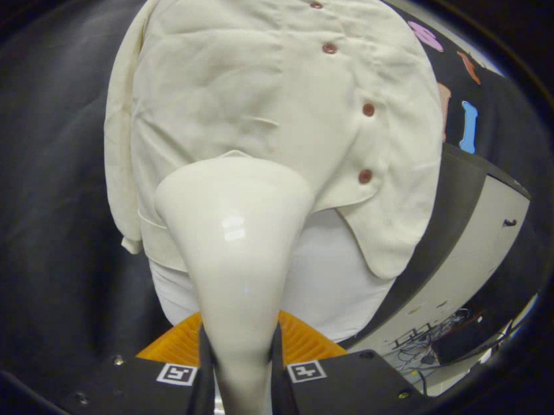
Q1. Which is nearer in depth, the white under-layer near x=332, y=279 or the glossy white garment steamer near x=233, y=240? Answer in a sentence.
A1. The nearer to the camera, of the white under-layer near x=332, y=279 and the glossy white garment steamer near x=233, y=240, is the glossy white garment steamer.

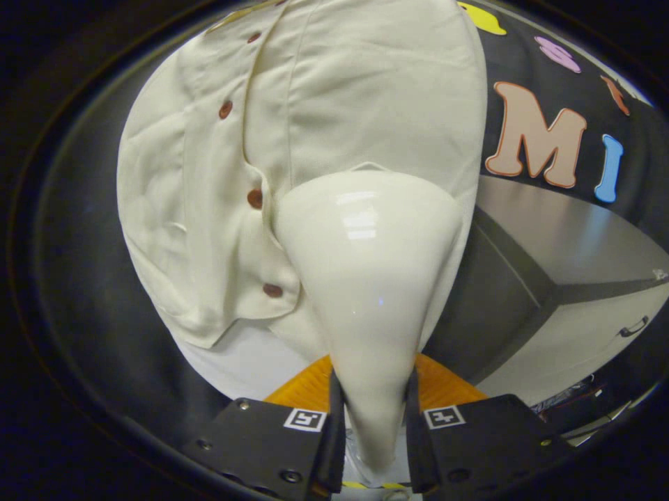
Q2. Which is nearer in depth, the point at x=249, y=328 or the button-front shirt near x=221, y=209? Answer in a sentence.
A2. The nearer to the camera, of the point at x=249, y=328 and the button-front shirt near x=221, y=209, is the button-front shirt near x=221, y=209.

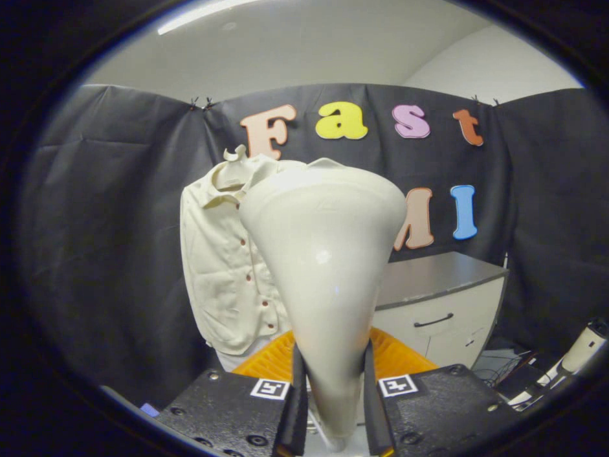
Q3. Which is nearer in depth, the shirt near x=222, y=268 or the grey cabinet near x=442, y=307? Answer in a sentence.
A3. The nearer to the camera, of the shirt near x=222, y=268 and the grey cabinet near x=442, y=307, is the grey cabinet.

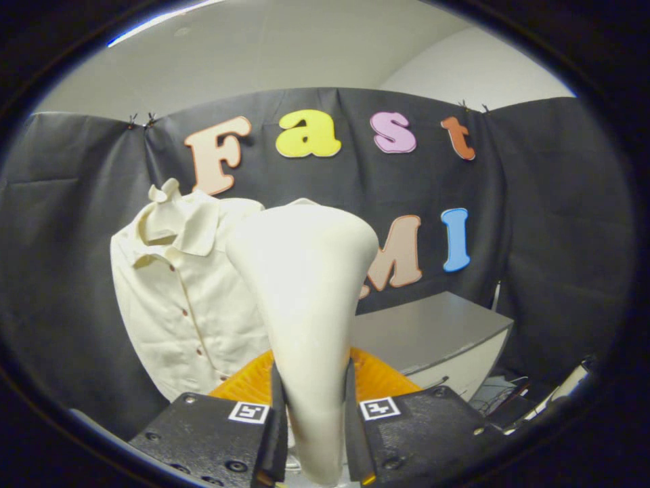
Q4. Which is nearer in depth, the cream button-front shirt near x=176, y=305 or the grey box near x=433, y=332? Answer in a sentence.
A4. The nearer to the camera, of the cream button-front shirt near x=176, y=305 and the grey box near x=433, y=332, is the cream button-front shirt.

